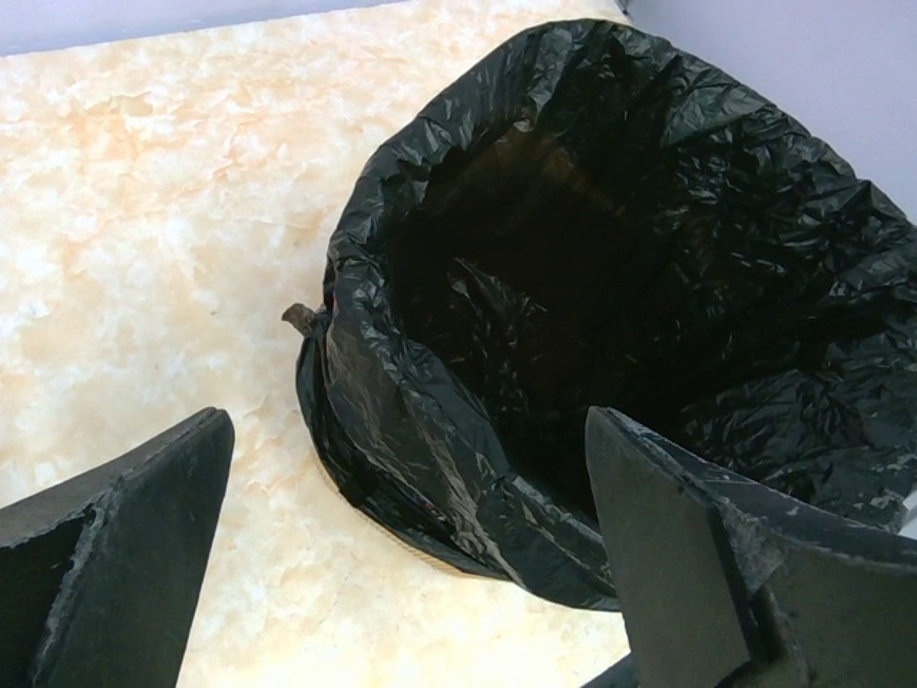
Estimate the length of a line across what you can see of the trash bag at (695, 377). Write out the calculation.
Physical size ≈ 25.0 cm
Edge pixels: (354, 193), (907, 492)
Size in the image = sqrt((907 - 354)^2 + (492 - 193)^2) = 629 px
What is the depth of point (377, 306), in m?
0.225
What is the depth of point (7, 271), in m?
0.489
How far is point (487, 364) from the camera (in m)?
0.489
